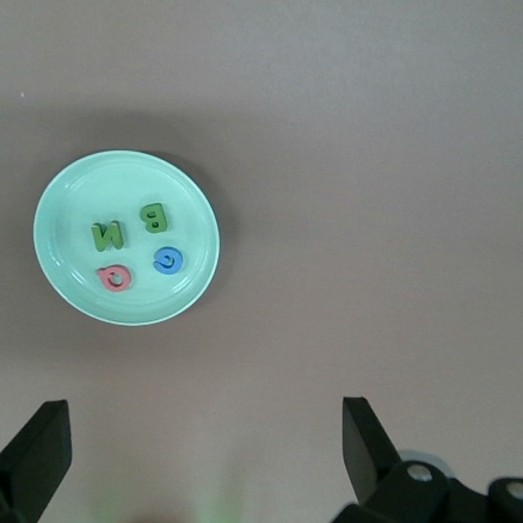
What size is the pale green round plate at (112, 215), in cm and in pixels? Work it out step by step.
Real size ≈ 19.7 cm
Edges: (34, 238), (219, 238)
Size in pixels = 219 - 34 = 185 px
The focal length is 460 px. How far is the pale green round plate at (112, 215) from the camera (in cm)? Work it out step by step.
Depth = focal length × real size / size in pixels = 460 × 19.7 / 185 = 49.0 cm
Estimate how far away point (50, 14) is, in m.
0.446
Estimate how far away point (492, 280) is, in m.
0.535
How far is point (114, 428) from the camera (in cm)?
60.2
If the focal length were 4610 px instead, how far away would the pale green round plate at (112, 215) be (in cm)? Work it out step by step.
Depth = focal length × real size / size in pixels = 4610 × 19.7 / 185 = 490.9 cm
